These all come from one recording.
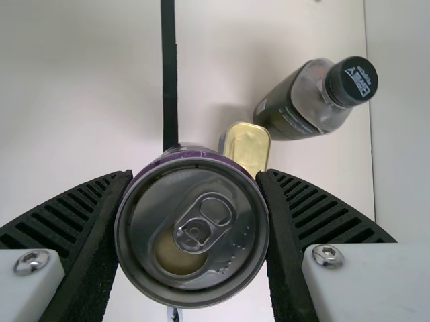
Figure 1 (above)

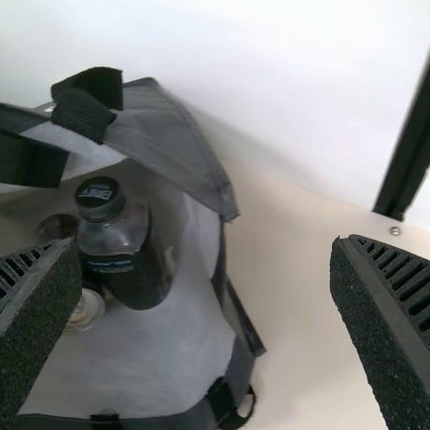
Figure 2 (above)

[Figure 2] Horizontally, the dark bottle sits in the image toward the left.
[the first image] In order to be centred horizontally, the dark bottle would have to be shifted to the left.
